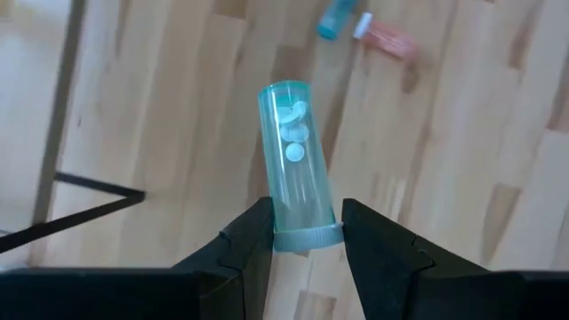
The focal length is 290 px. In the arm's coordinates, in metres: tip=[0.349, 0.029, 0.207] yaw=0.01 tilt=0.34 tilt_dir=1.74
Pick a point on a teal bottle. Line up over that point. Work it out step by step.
Teal bottle: at (293, 160)
Going straight down, the gripper lands at: (312, 212)
Error right in the picture: about -0.008 m
Error up in the picture: about 0.020 m
Picture right, in the arm's axes = (cos(yaw), sin(yaw)) = (cos(0.01), sin(0.01)) = (1.000, 0.010)
Picture up, in the arm's axes = (-sin(yaw), cos(yaw)) = (-0.010, 1.000)
Move = error right * picture right + error up * picture up = -0.008 * (1.000, 0.010) + 0.020 * (-0.010, 1.000) = (-0.008, 0.020) m
Goal = tip + move = (0.349, 0.029) + (-0.008, 0.020) = (0.341, 0.049) m
Length of the move = sqrt((-0.008)^2 + 0.020^2) = 0.022 m
Already lined up (within 0.02 m)? 0.022 >= 0.02, so no
